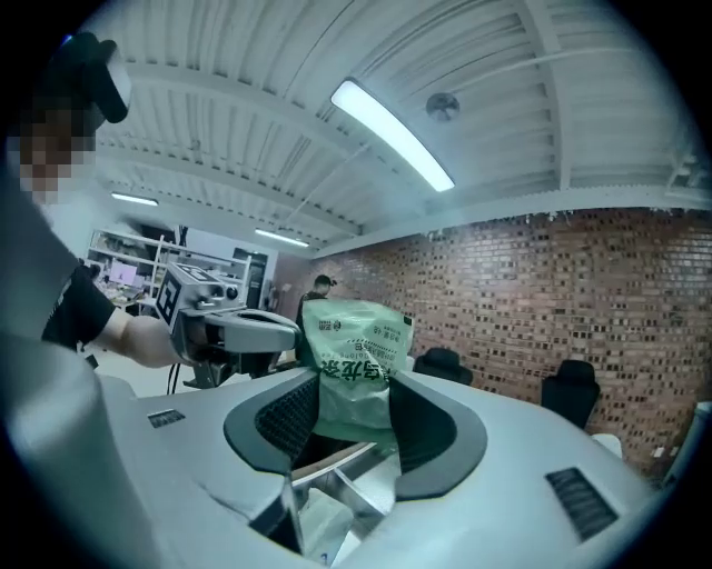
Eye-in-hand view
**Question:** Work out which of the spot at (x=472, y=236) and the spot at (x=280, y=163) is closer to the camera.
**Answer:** spot at (x=472, y=236)

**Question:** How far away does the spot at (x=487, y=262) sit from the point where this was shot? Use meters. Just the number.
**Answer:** 1.82

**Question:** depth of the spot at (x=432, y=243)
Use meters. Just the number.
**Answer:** 2.59

